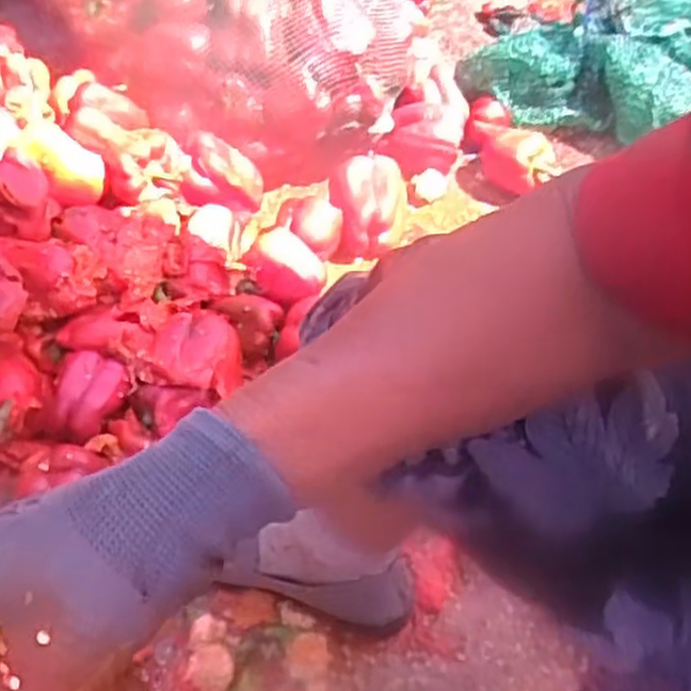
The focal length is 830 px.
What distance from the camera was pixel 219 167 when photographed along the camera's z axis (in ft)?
3.351

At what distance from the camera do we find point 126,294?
89.1 cm

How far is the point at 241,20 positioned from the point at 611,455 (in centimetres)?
82.4

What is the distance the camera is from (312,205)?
3.435 ft

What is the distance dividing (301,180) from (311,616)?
0.618 m

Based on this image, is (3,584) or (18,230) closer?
(3,584)

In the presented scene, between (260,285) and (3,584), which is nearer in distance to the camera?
(3,584)

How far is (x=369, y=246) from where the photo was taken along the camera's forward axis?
107.1cm

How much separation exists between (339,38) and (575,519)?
0.803 m

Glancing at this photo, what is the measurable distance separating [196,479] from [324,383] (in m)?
0.059

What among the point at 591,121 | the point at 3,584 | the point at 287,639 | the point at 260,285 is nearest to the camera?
the point at 3,584

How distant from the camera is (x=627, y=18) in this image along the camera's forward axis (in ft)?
4.305

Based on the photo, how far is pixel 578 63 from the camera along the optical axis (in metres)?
1.248

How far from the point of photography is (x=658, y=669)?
1.403 ft

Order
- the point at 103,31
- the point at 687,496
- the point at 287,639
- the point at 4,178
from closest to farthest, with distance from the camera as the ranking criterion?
the point at 687,496
the point at 287,639
the point at 4,178
the point at 103,31

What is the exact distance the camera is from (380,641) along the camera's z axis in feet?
2.589

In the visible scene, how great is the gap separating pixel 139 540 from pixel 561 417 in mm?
211

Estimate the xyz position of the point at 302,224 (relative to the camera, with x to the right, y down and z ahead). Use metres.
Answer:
(-0.056, -0.152, 1.030)

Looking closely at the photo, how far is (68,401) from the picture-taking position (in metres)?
0.801

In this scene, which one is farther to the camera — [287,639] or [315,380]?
[287,639]

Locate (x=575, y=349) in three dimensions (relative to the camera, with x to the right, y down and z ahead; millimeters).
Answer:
(91, 1, 352)

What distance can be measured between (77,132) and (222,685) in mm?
669

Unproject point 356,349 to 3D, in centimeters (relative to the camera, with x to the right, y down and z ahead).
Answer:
(0.3, 0.1, 31.9)
